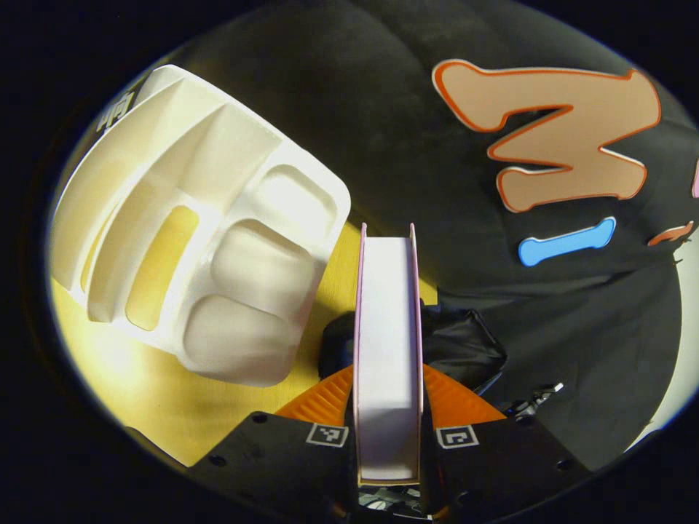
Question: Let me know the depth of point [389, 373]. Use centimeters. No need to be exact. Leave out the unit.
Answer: 9

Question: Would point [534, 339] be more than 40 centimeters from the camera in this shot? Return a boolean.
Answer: true

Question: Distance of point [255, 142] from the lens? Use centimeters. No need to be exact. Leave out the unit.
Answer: 20

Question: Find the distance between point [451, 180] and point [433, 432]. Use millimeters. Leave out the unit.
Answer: 356

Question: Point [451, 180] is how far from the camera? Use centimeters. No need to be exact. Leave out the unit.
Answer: 31

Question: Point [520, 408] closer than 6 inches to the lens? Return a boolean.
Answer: false

